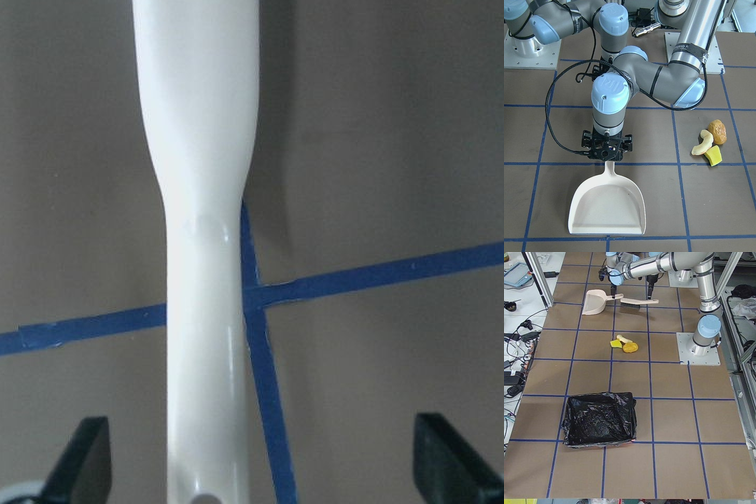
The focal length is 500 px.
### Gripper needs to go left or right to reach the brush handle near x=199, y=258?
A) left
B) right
A)

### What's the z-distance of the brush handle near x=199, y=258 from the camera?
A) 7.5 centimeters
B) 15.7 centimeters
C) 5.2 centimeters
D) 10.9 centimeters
B)

